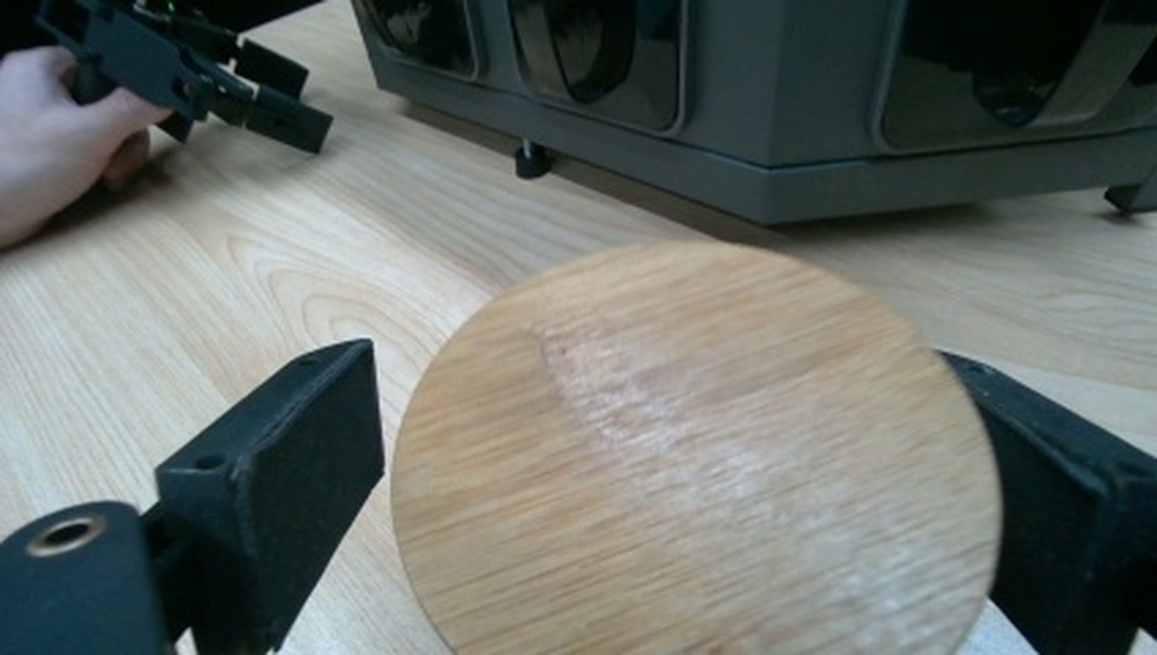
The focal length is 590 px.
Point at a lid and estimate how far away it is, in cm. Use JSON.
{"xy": [697, 451], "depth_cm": 6.8}
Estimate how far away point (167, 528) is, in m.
0.062
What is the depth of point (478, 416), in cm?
7.5
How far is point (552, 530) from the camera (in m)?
0.064
